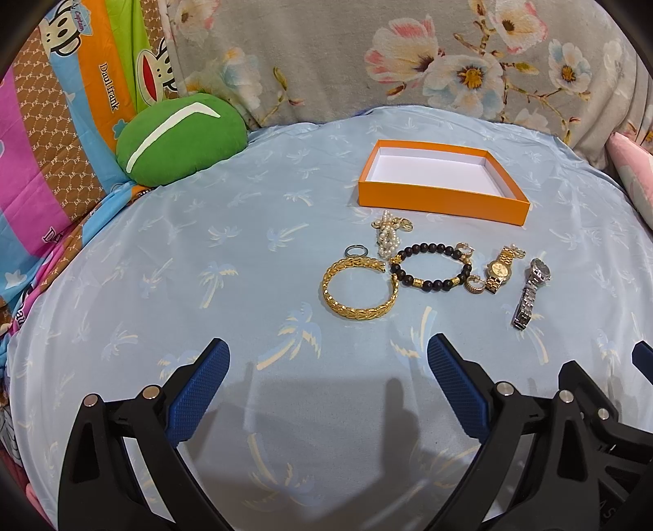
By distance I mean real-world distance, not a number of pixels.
dist the spot at pixel column 356, row 136 to the spot at pixel column 476, row 250: 16 in
the spot at pixel column 288, row 286 depth from viewpoint: 8 in
3D distance between the spot at pixel column 193, row 326 and the spot at pixel column 340, row 114: 24 in
range to the spot at pixel column 193, row 326: 7 in
measured depth of the spot at pixel column 476, row 250: 8 in
the spot at pixel column 340, row 114 camera depth: 23 in
line length the spot at pixel column 511, row 157 to the spot at pixel column 288, row 286: 20 in
the spot at pixel column 398, row 175 distance from viewpoint: 14 in
